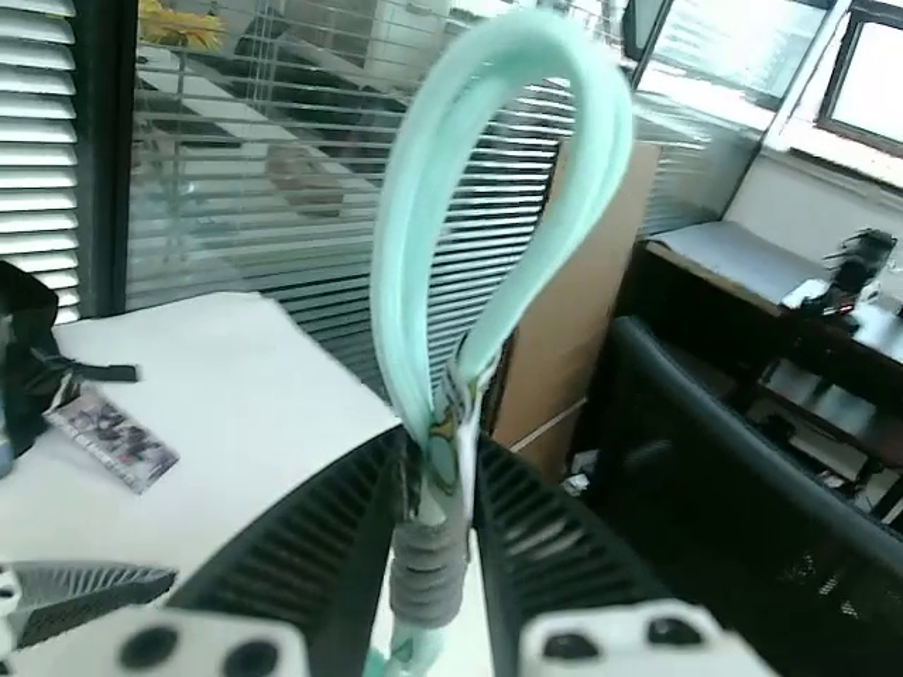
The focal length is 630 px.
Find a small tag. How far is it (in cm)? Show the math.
Position in the image: (102, 429)
Endpoints: (67, 399), (159, 475)
Apparent span = sqrt((159 - 67)^2 + (475 - 399)^2) = 119 px
Physical span ≈ 9.9 cm
Distance = focal length * physical span / apparent span = 630 * 9.9 / 119 = 52.4 cm
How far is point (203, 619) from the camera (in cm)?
7.6
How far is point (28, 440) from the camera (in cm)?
50.2
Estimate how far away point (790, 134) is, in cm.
167.1
